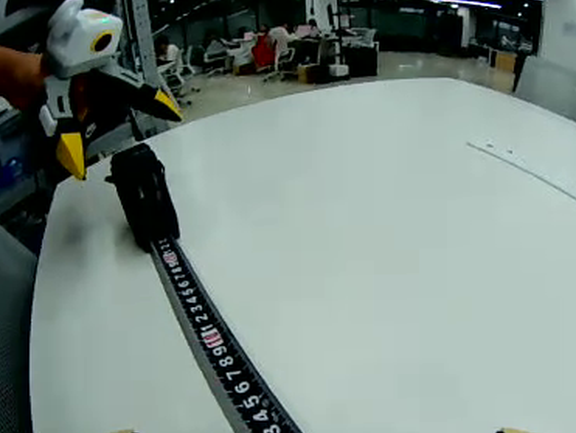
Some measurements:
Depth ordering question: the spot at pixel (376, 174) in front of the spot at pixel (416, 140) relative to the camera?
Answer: yes
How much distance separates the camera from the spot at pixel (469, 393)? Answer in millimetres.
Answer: 138
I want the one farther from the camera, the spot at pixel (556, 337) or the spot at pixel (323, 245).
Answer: spot at pixel (323, 245)
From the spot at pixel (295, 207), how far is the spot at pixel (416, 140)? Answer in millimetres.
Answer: 246
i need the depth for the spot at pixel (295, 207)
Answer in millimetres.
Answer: 313
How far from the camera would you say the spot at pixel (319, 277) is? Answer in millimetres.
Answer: 230
